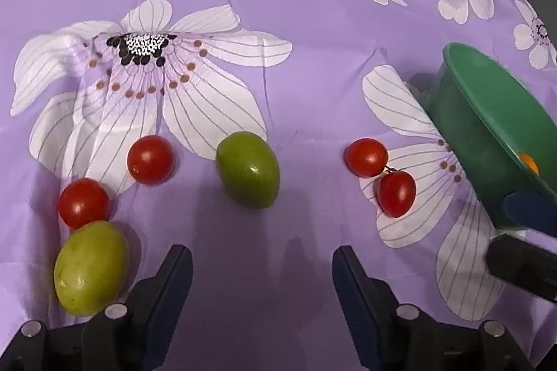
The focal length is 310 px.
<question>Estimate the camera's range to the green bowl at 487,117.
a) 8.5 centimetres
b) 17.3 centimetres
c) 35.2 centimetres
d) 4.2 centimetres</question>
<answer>b</answer>
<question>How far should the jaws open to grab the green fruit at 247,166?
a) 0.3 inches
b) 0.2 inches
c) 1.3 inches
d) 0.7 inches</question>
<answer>c</answer>
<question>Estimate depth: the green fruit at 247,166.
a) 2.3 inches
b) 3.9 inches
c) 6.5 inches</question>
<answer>c</answer>
